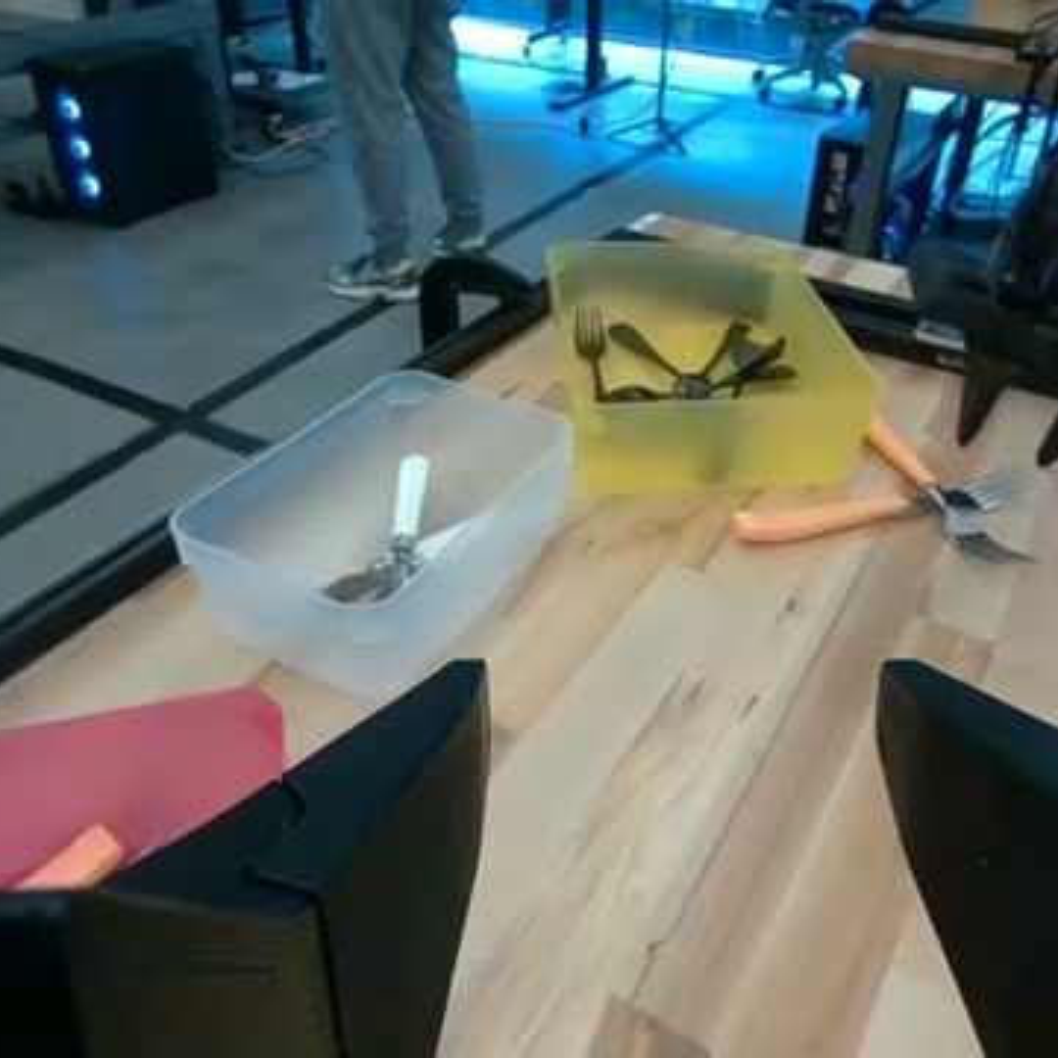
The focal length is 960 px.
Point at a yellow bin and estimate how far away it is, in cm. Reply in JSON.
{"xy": [774, 439], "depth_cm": 56.9}
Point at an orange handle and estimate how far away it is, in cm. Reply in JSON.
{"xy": [759, 527], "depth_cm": 54.2}
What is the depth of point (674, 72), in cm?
444.0
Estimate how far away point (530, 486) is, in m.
0.495
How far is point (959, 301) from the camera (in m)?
0.453
